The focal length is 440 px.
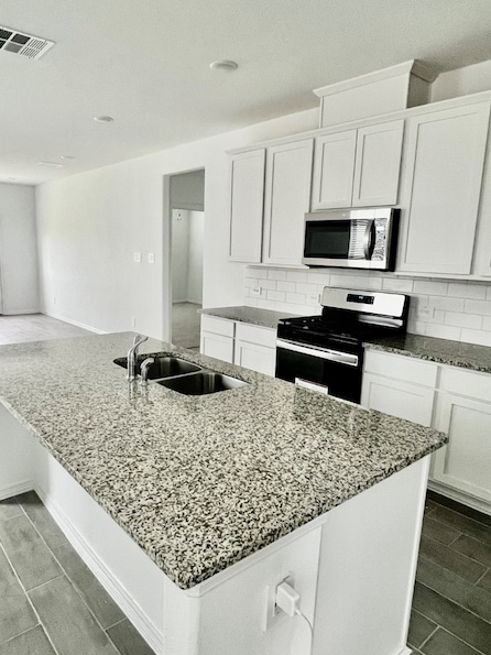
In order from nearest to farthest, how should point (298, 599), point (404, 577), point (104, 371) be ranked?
point (298, 599) < point (404, 577) < point (104, 371)

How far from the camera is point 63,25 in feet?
7.58

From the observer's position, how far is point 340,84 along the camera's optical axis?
3161 mm

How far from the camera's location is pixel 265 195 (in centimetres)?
373

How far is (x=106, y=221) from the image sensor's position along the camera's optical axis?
6568 millimetres

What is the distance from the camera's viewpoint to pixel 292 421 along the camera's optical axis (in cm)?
150

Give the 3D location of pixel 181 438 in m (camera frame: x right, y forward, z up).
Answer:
(-0.20, 1.31, -0.33)

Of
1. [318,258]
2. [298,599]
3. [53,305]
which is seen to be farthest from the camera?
[53,305]

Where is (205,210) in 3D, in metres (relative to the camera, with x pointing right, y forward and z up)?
(-0.45, 4.80, 1.27)

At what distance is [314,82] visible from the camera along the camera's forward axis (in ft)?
10.3

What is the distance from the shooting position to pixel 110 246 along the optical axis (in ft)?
21.4

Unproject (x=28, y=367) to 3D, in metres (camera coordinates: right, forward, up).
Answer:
(-1.01, 1.97, -0.18)

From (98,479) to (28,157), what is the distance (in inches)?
241

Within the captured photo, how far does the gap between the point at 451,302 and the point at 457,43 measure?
1508 mm

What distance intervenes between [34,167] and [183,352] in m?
5.85

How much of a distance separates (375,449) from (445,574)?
1.25 meters

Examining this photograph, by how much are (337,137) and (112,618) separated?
10.2ft

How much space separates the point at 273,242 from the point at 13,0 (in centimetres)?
231

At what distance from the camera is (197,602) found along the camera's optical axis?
853mm

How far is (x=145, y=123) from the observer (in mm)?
4199

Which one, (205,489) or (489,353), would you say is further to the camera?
(489,353)

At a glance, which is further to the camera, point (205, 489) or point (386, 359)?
point (386, 359)
